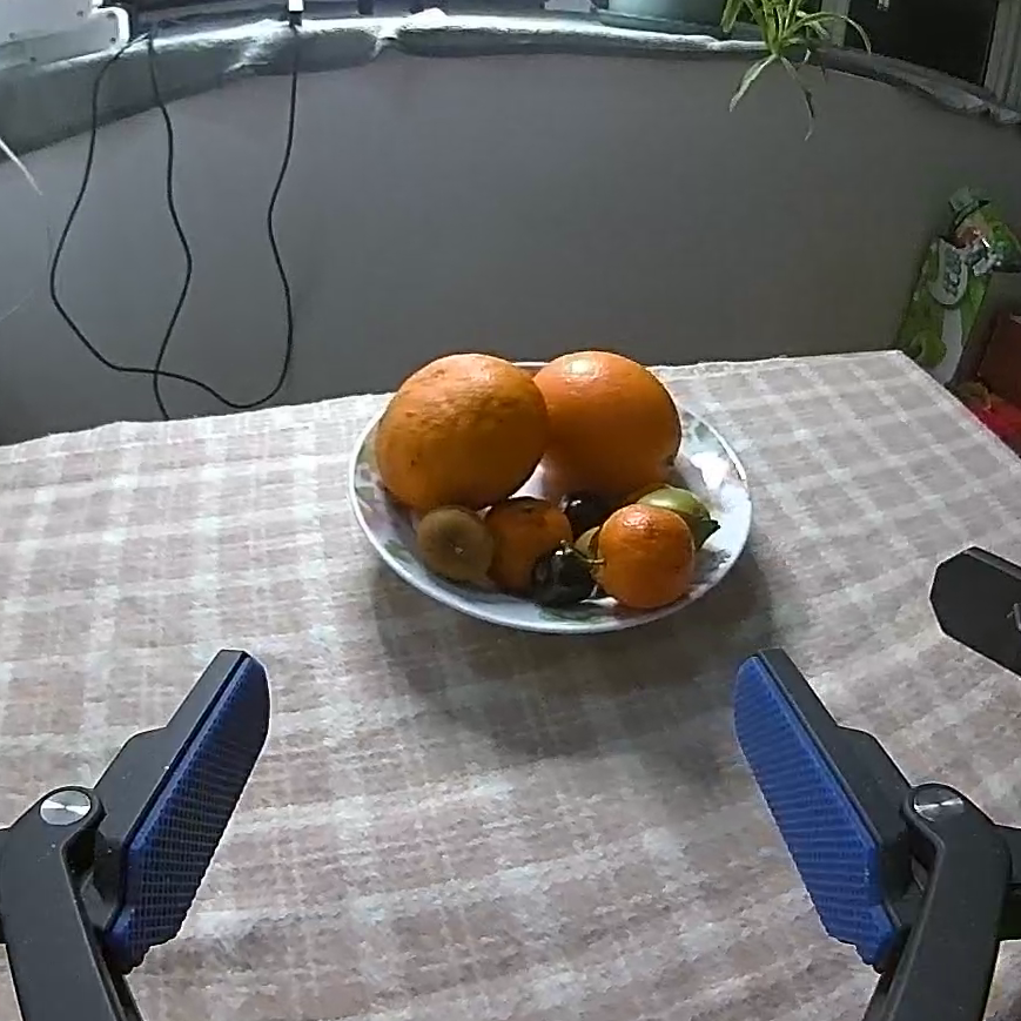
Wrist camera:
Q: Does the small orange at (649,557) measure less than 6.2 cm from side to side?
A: Yes.
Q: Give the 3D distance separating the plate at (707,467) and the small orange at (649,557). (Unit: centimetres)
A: 10.8 cm.
